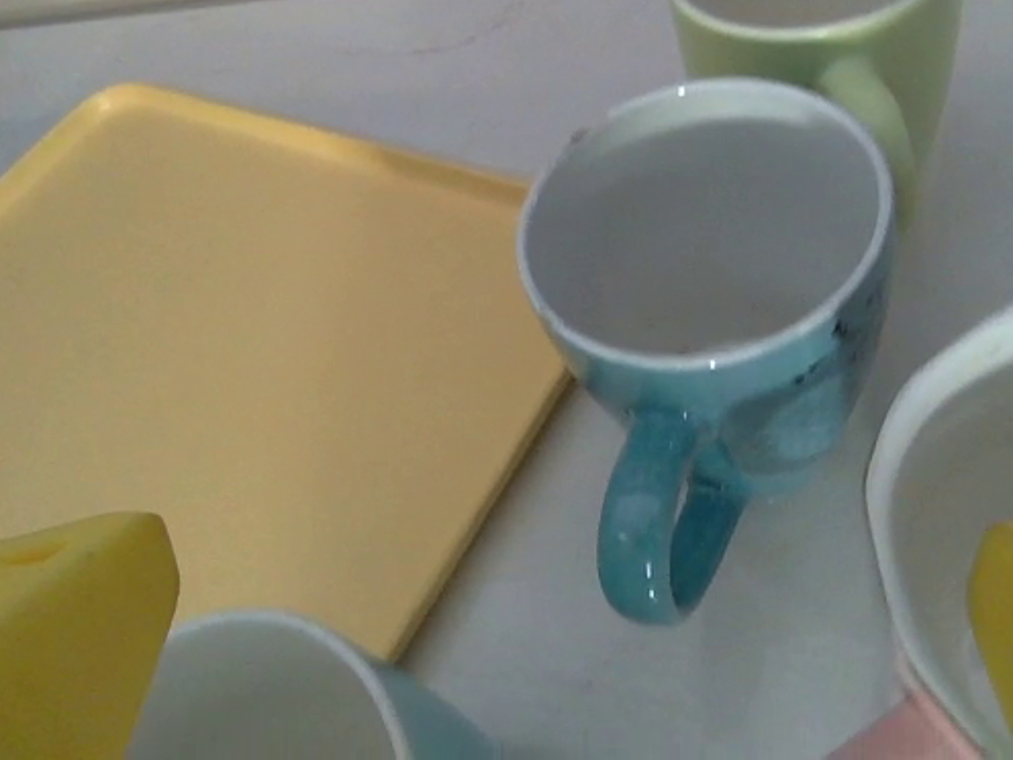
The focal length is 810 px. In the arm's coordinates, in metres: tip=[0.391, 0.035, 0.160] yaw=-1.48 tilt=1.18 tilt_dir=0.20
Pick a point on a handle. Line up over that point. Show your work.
Handle: at (656, 554)
Where the gripper would land: (716, 757)
Offset right in the image ~ 0.001 m
Offset up in the image ~ 0.022 m
Image right, in the arm's axes = (cos(yaw), sin(yaw)) = (cos(-1.48), sin(-1.48)) = (0.091, -0.996)
Image up, in the arm's axes = (-sin(yaw), cos(yaw)) = (0.996, 0.091)
Move = offset right * image right + offset up * image up = 0.001 * (0.091, -0.996) + 0.022 * (0.996, 0.091) = (0.022, 0.001) m
Goal = tip + move = (0.391, 0.035) + (0.022, 0.001) = (0.413, 0.036) m
Distance to move = sqrt(0.022**2 + 0.001**2) = 0.022 m
Lined up before the move (within 0.02 m)? 0.022 >= 0.02, so no
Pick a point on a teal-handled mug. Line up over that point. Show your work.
Teal-handled mug: at (707, 240)
Where the gripper would land: (716, 757)
Offset right in the image ~ 0.019 m
Offset up in the image ~ 0.119 m
Image right, in the arm's axes = (cos(yaw), sin(yaw)) = (cos(-1.48), sin(-1.48)) = (0.091, -0.996)
Image up, in the arm's axes = (-sin(yaw), cos(yaw)) = (0.996, 0.091)
Move = offset right * image right + offset up * image up = 0.019 * (0.091, -0.996) + 0.119 * (0.996, 0.091) = (0.120, -0.008) m
Goal = tip + move = (0.391, 0.035) + (0.120, -0.008) = (0.511, 0.027) m
Distance to move = sqrt(0.120**2 + (-0.008)**2) = 0.120 m
Lined up before the move (within 0.02 m)? 0.120 >= 0.02, so no
